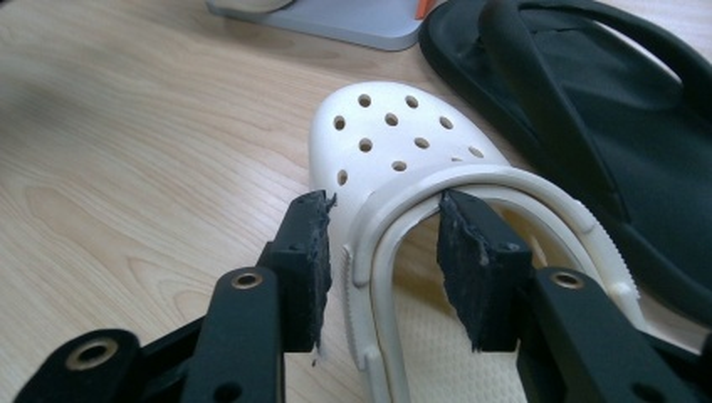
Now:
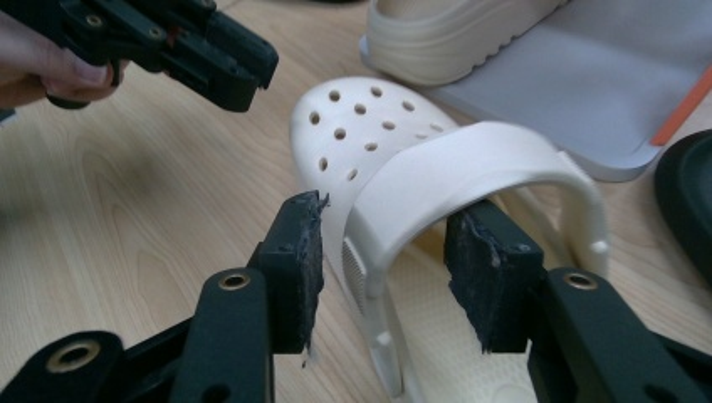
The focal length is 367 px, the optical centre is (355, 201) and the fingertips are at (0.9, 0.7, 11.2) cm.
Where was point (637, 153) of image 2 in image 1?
[407, 25]
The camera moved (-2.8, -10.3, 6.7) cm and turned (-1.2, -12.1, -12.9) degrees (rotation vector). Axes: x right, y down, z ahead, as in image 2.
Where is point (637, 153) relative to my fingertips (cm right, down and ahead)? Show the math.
Same point in image 1: (407, 25)
Lens distortion: small
Without the rotation = (407, 25) rotated by (1.2, 12.1, 12.9) degrees = (533, 30)
Parallax in y = 30 - 153 = -123 px
Pixels from centre = 30 - 201 = -171 px
Depth = (focal length * move down - pixels from centre * move ahead) / parallax = (367 * (-10.3) - (-171) * 6.7) / (-123) = (-3780.1 - (-1145.7)) / (-123) = -2634.4 / (-123) = 21.4 cm
Right of the camera ≈ 16.7 cm
Down from the camera ≈ -2.8 cm
From the fingertips = (right, down, depth) - fingertips = (16.7, -2.8, 21.4) - (0.9, 0.7, 11.2) = (15.8, -3.5, 10.2) cm
Would the fingertips close on that exact spot? no
